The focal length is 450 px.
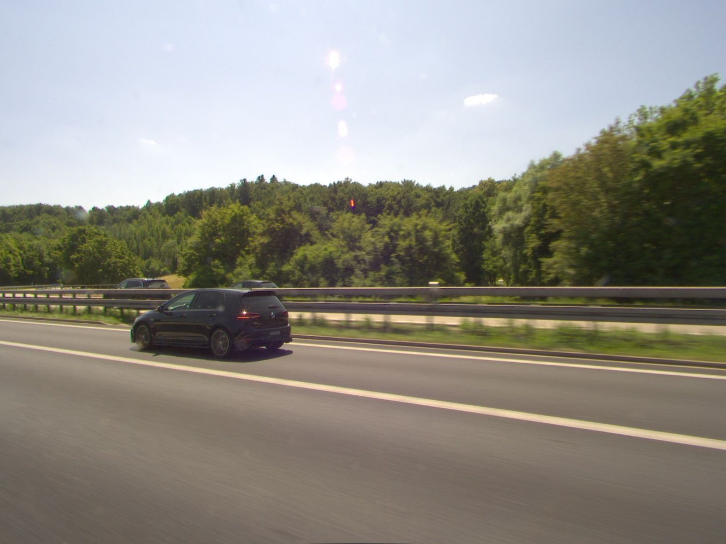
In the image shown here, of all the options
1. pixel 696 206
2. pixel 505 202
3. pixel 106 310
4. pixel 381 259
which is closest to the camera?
pixel 106 310

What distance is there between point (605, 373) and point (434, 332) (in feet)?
17.0

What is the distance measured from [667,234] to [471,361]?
20372 millimetres

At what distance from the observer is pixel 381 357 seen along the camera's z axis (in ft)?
30.4

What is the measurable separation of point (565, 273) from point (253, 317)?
22.4 m

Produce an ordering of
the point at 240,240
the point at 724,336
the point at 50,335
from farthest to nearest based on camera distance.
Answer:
the point at 240,240 > the point at 50,335 > the point at 724,336

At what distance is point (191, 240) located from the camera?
47.3 m

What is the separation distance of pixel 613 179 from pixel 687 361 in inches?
773

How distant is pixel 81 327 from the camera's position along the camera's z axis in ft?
53.4

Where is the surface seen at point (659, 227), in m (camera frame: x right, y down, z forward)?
(15.53, -2.22, 23.60)

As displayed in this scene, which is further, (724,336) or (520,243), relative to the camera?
(520,243)

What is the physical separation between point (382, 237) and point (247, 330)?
25122 millimetres

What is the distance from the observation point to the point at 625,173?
943 inches

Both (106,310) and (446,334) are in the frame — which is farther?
(106,310)

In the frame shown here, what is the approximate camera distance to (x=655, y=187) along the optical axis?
75.2 ft

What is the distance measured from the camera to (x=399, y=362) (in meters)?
8.80

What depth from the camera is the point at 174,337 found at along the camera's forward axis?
32.6 ft

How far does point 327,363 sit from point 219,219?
130 feet

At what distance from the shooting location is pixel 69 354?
32.7 ft

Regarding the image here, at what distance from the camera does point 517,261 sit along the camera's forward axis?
154 feet

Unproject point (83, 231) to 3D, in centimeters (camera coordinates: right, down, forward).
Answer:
(-4027, -553, 6386)

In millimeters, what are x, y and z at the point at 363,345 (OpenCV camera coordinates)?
(14, 1793, 11193)
